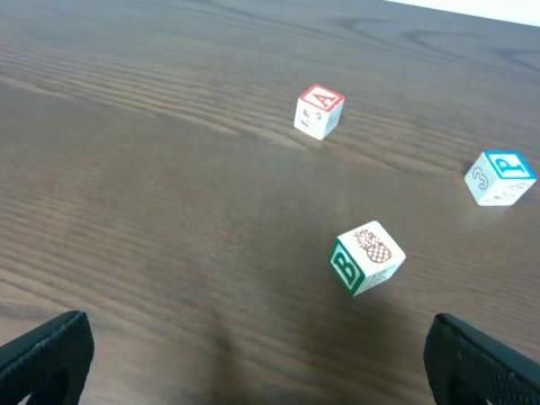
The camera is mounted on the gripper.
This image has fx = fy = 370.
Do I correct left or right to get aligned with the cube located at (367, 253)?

Right.

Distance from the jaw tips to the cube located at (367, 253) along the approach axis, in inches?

Roughly 4.2 inches.

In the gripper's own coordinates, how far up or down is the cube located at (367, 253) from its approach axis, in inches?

Down: 1.9 inches.

